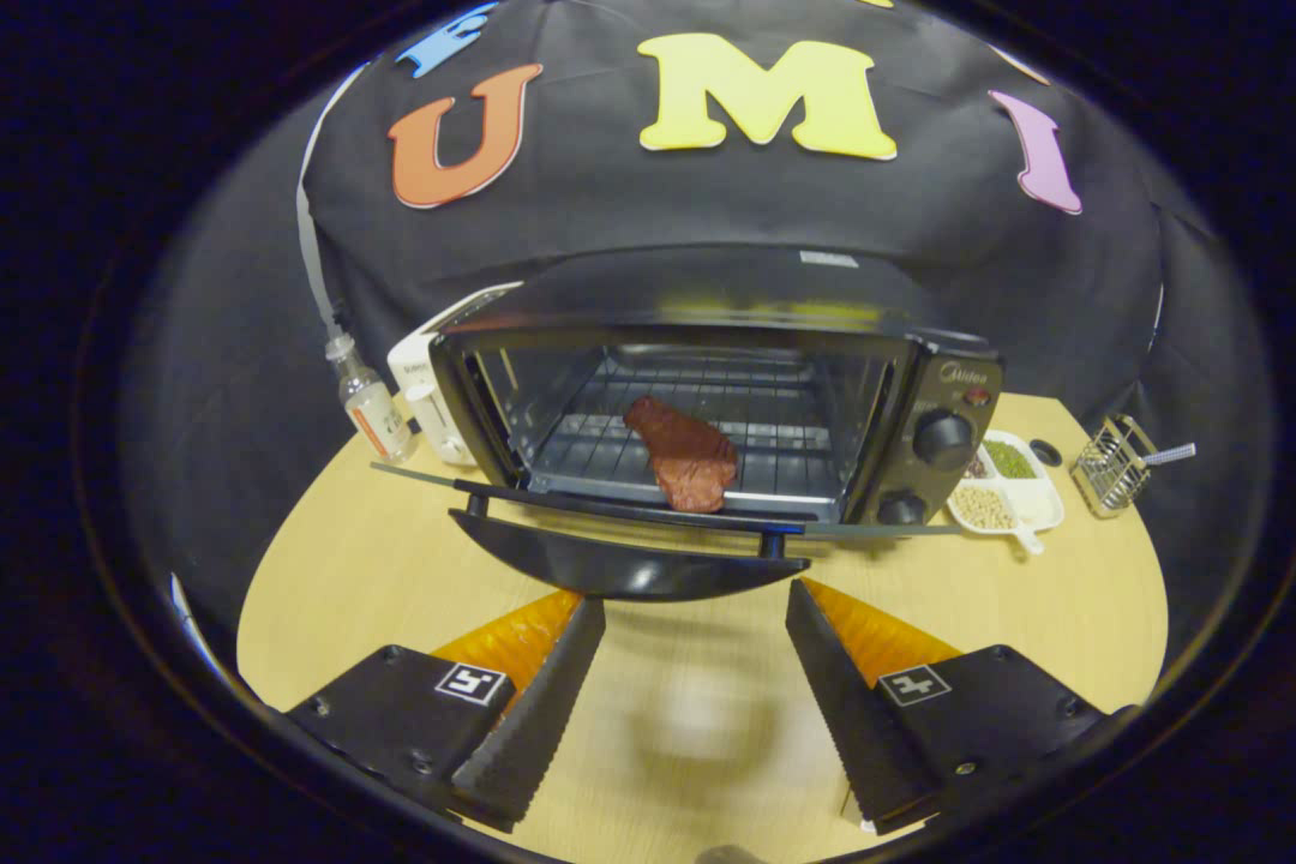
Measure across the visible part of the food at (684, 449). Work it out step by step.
Actual size ~ 5.8 cm
Edge pixels: (652, 467), (719, 432)
Size in pixels = sqrt((719 - 652)**2 + (467 - 432)**2) = 76 px
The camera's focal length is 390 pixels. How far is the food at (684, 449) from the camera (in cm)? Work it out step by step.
Distance from the camera = focal length * actual size / size in pixels = 390 * 5.8 / 76 = 29.8 cm
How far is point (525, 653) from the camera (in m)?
0.087
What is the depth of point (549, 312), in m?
0.196
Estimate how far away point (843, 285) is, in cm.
22.5
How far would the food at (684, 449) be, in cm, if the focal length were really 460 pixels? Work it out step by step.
Distance from the camera = focal length * actual size / size in pixels = 460 * 5.8 / 76 = 35.1 cm
